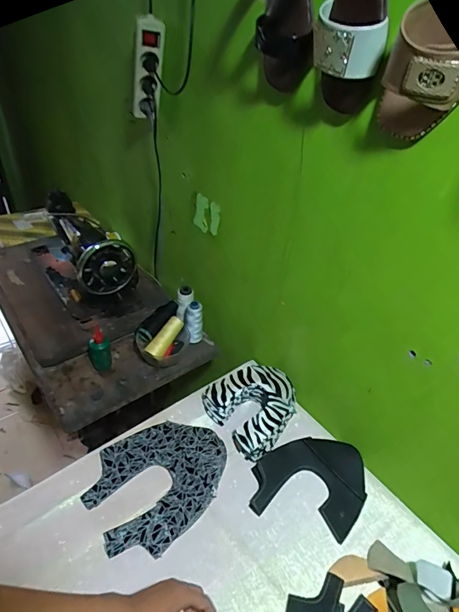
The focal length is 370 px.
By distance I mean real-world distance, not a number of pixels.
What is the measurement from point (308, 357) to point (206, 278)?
15.45 inches

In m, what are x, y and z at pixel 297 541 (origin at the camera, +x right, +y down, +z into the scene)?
(0.113, 0.389, 0.617)

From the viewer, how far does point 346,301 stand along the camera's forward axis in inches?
24.90

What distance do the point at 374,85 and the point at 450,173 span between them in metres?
0.139

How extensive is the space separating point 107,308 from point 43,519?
0.485m

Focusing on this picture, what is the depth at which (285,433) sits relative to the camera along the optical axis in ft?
2.435

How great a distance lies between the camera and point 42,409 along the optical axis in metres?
1.525

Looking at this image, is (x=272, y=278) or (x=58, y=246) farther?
(x=58, y=246)

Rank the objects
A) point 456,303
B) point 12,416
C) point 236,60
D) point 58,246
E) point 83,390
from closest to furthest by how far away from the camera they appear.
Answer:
point 456,303 < point 236,60 < point 83,390 < point 58,246 < point 12,416

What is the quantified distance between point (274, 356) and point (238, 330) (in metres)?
0.115

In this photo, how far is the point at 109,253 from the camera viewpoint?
826 millimetres

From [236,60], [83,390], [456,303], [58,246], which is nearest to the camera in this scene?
[456,303]

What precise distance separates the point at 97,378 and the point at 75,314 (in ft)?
0.697

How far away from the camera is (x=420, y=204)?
47.9 centimetres

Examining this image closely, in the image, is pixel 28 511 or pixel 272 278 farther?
pixel 272 278

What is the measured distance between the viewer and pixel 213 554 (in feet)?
1.953

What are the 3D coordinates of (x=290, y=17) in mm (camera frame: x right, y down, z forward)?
(78, -371, 482)

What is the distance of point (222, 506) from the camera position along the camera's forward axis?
2.133 feet

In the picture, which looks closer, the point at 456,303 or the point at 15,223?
the point at 456,303

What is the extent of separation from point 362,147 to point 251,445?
0.523 meters

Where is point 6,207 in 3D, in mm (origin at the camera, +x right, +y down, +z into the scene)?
(-1441, -640, 2423)

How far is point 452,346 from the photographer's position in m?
0.504

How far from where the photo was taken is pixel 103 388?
2.665ft
